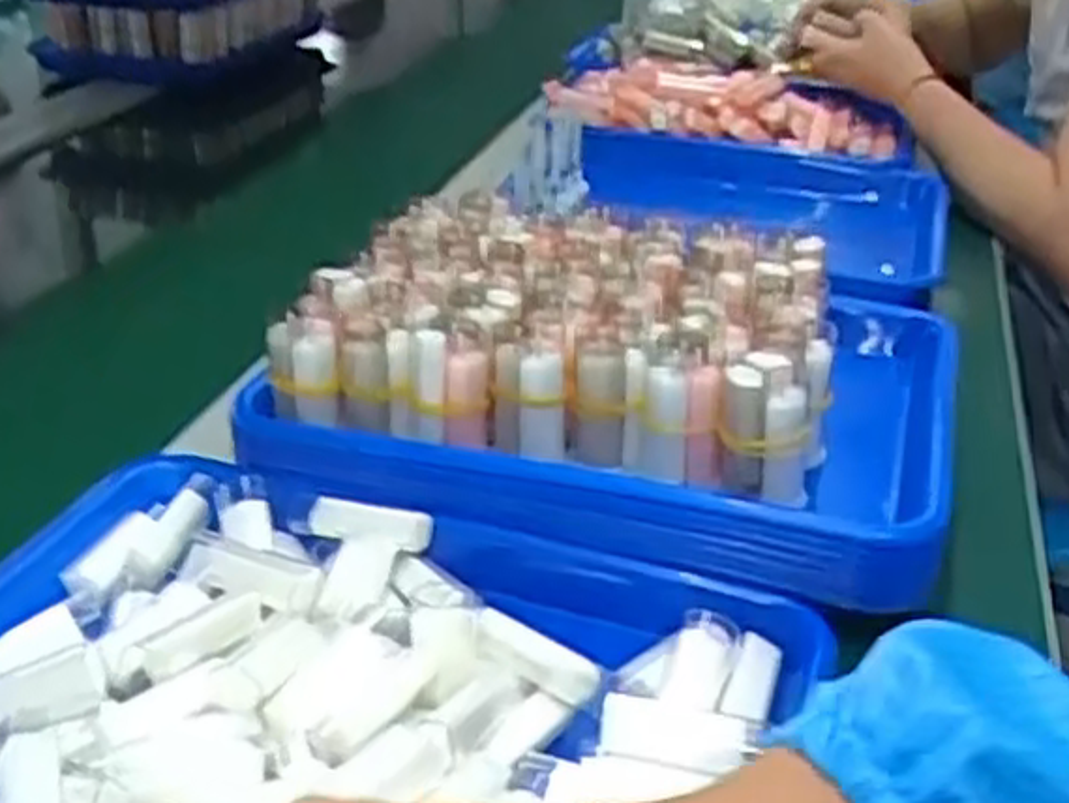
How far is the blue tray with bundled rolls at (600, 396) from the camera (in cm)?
62.0
